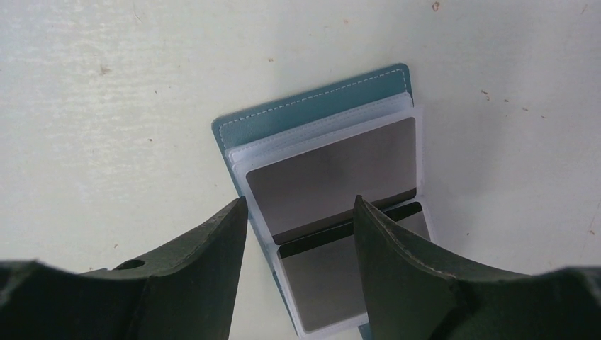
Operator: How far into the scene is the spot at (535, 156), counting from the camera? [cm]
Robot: 19.4 centimetres
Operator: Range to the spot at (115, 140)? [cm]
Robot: 15.0 centimetres
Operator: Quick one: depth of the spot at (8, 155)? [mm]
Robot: 145 millimetres
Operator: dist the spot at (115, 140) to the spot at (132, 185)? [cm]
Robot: 2.5 centimetres
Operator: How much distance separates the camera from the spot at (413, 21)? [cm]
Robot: 15.2 centimetres
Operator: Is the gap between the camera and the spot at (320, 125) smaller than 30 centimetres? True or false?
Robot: true
